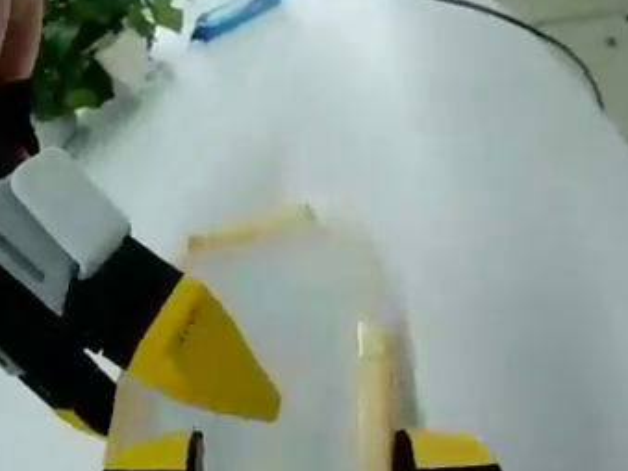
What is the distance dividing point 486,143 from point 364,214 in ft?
0.32

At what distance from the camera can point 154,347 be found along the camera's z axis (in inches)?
3.49

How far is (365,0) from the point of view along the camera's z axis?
466mm

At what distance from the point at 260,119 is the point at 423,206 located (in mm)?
205

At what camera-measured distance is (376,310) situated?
209mm

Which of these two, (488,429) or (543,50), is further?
(543,50)

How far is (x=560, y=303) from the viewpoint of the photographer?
0.17m

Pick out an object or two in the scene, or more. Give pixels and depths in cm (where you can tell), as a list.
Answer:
- white bench (504,214): 21.1 cm
- container (282,418)

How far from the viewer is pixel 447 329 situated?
0.19 m

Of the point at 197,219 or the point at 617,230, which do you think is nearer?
the point at 617,230

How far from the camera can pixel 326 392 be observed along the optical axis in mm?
192

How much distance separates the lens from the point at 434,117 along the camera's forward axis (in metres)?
0.28

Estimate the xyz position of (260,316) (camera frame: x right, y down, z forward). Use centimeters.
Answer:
(-3.3, 4.9, 23.7)

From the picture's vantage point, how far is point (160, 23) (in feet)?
1.93

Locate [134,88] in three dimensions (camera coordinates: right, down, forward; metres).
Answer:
(-0.273, -0.230, 0.532)

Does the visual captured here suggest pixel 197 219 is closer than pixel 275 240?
No

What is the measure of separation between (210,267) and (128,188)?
20.2 cm

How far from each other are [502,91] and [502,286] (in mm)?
167
